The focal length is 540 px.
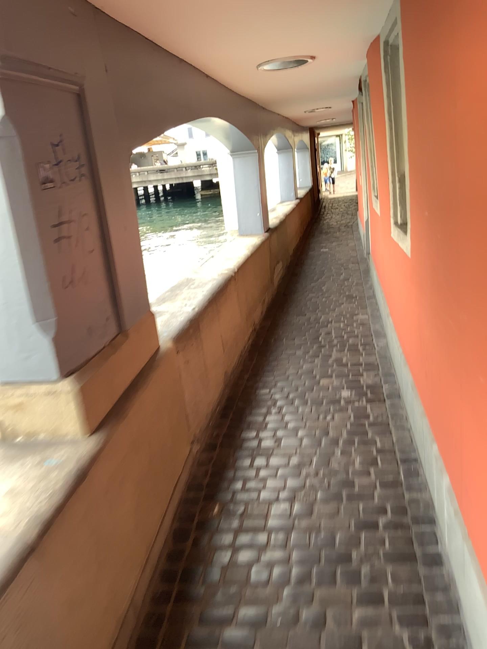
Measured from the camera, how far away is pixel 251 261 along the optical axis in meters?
4.70

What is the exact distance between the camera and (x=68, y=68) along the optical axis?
1768mm

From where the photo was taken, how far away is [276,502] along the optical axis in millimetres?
2387

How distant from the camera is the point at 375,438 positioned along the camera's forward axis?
280cm

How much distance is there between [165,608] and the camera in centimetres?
189

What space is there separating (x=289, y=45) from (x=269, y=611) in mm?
2834

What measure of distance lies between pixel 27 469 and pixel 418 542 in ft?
4.73

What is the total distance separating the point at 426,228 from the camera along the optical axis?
5.86 ft

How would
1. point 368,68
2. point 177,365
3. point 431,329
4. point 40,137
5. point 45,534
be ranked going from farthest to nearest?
point 368,68, point 177,365, point 431,329, point 40,137, point 45,534

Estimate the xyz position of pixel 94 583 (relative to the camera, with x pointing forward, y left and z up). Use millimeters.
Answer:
(1582, 435, -778)

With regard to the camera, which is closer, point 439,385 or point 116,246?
point 439,385

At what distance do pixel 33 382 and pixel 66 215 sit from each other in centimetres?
55

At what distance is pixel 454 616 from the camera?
1.71 m

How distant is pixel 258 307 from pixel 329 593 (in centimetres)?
310

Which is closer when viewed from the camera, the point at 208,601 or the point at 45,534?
the point at 45,534

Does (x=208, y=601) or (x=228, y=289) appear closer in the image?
(x=208, y=601)

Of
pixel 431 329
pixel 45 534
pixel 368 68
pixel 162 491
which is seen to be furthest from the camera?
pixel 368 68

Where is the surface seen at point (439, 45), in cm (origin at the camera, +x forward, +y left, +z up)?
(143, -52, 72)

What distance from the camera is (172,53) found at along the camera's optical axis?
288cm

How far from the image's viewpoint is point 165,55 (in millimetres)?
2799

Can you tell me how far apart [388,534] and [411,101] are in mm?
1667

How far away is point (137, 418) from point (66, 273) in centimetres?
64

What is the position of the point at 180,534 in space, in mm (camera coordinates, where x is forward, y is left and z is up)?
(2244, 258, -904)
